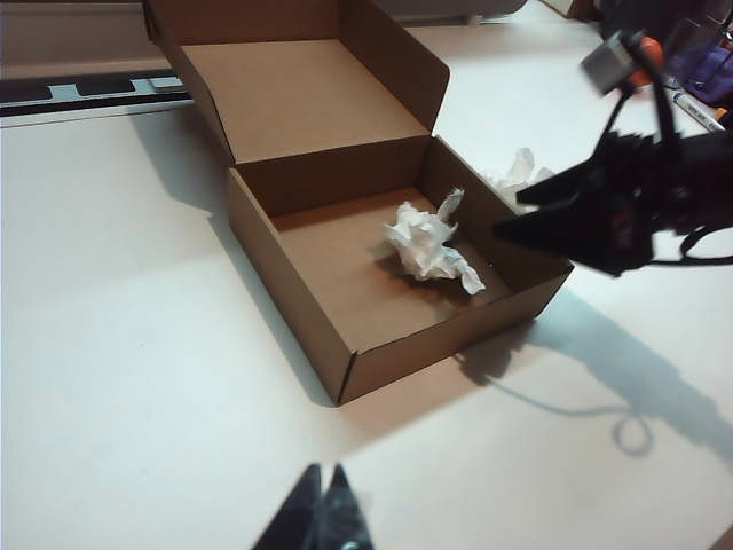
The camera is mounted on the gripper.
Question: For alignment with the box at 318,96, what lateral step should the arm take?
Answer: 0.049 m left, approximately.

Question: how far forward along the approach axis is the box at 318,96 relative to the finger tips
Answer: Around 0.445 m to go.

